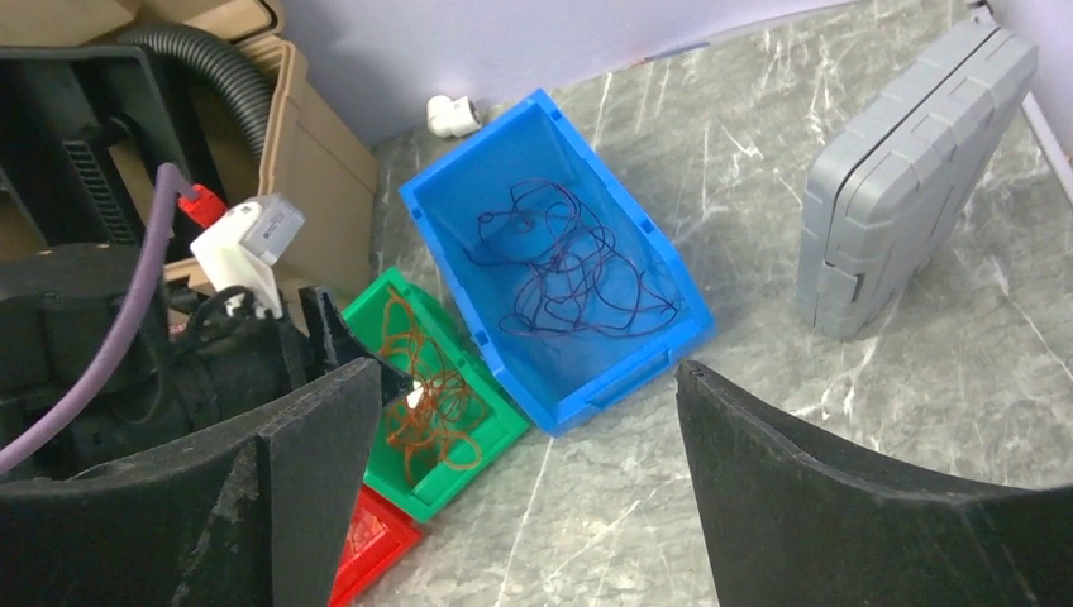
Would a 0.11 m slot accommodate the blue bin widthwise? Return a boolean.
False
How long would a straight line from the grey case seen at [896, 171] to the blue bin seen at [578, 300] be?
About 0.289 m.
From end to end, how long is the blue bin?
About 0.250 m.
